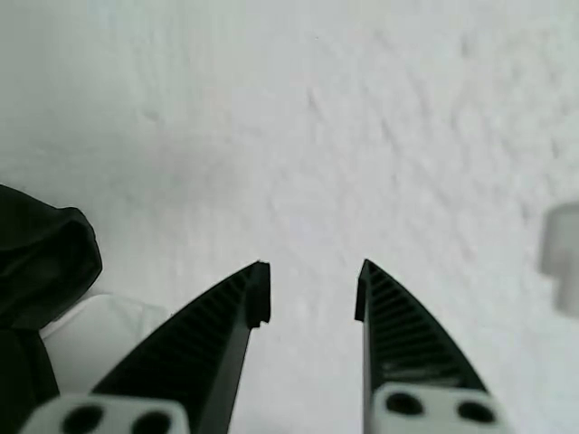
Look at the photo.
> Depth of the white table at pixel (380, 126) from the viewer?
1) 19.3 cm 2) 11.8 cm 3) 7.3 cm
1
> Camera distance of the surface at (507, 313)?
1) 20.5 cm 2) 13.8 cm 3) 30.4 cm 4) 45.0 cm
1
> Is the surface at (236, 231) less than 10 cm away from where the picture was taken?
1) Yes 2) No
2
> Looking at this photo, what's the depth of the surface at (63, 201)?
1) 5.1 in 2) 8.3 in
2
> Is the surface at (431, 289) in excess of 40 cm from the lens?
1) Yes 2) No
2
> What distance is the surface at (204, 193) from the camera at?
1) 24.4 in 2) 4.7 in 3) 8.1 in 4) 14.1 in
3
